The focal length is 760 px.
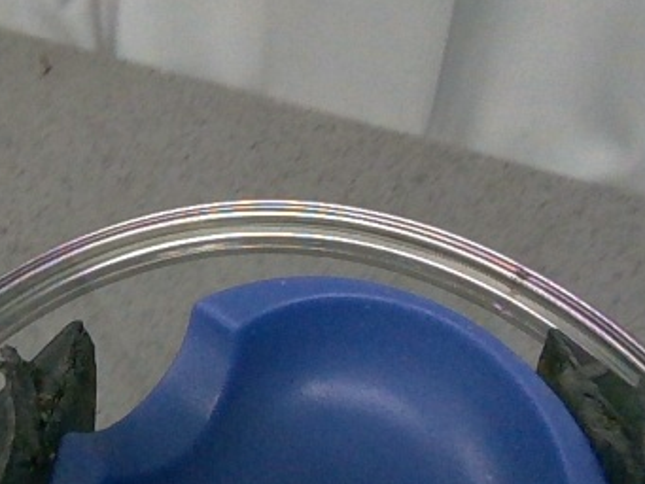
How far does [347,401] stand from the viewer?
8.8 cm

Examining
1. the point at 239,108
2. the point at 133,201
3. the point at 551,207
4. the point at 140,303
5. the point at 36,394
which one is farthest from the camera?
the point at 239,108

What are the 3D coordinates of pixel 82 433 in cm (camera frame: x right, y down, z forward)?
(-2.8, 2.2, 8.5)

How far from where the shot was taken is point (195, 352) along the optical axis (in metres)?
0.085

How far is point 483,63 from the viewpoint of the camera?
0.408 metres

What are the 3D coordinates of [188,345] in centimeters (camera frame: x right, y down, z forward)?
(-1.6, 1.2, 8.6)

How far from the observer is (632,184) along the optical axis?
1.357ft

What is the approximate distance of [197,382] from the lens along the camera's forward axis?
0.273ft

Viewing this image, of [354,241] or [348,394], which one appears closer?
[348,394]

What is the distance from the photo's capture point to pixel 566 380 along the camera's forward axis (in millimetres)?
93

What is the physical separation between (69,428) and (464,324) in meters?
0.046

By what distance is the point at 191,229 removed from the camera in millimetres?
153

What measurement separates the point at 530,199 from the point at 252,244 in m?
0.275

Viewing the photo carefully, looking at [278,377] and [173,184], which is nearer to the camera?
[278,377]

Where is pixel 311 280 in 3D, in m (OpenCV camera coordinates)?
(-0.002, 0.005, 0.090)

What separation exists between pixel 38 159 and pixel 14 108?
0.053m

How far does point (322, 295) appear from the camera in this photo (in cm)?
8.8

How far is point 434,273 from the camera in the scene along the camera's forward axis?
0.154 m

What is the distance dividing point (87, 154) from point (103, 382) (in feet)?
0.485

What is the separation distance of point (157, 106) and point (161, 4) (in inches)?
2.38

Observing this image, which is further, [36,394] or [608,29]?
[608,29]

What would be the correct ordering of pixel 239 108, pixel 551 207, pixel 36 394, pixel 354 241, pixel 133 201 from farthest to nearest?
pixel 239 108, pixel 551 207, pixel 133 201, pixel 354 241, pixel 36 394

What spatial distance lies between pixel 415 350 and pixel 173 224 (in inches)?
3.04
